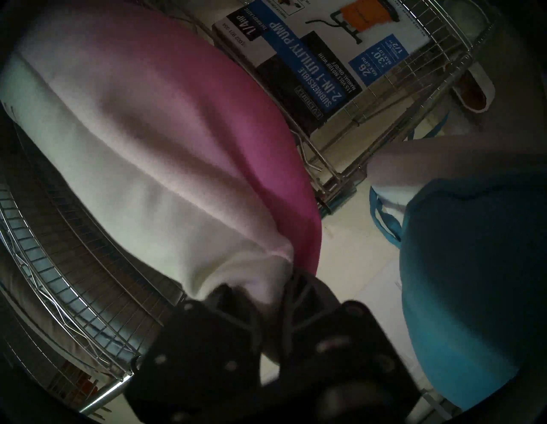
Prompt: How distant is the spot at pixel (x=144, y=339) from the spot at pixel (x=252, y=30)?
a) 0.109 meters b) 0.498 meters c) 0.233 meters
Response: b) 0.498 meters

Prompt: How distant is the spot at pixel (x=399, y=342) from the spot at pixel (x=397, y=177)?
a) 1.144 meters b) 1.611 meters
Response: a) 1.144 meters

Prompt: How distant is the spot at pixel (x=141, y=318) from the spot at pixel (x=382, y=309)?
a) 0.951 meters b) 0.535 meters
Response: a) 0.951 meters

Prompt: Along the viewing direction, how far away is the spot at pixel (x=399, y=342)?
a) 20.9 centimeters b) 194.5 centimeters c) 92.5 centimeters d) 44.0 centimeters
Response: c) 92.5 centimeters

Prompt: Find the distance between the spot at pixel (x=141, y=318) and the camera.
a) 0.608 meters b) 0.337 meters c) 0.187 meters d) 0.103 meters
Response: b) 0.337 meters

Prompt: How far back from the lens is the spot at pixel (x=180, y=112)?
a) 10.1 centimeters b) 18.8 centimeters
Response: a) 10.1 centimeters

